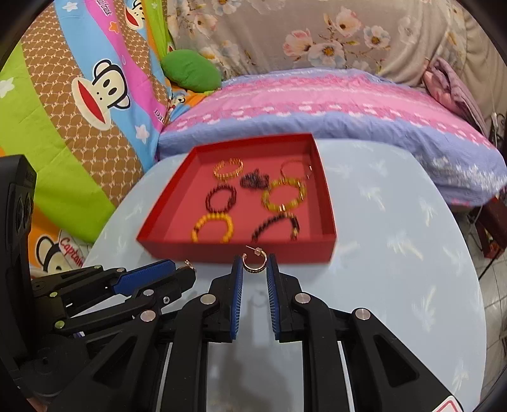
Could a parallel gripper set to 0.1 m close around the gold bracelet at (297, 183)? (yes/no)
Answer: yes
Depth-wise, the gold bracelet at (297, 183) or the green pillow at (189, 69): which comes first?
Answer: the gold bracelet
